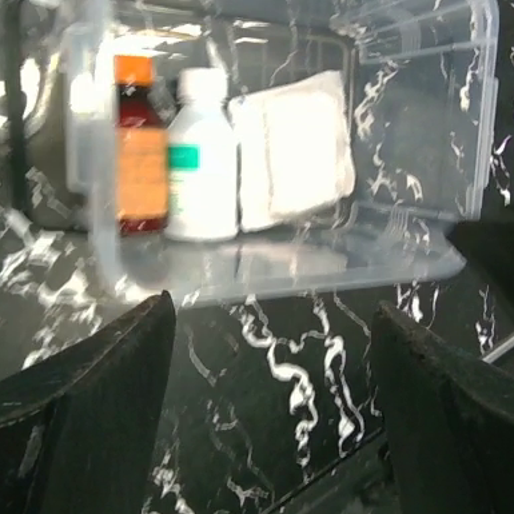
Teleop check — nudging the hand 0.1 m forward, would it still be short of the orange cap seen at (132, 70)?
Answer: yes
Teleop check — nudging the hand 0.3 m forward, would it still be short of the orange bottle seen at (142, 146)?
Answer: no
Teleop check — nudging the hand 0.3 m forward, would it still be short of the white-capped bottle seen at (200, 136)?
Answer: no
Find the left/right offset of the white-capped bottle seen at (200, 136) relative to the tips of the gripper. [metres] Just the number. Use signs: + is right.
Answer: -0.043
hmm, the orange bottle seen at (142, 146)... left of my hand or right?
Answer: left
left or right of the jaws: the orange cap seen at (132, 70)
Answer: left
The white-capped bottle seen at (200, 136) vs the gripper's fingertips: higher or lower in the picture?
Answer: higher
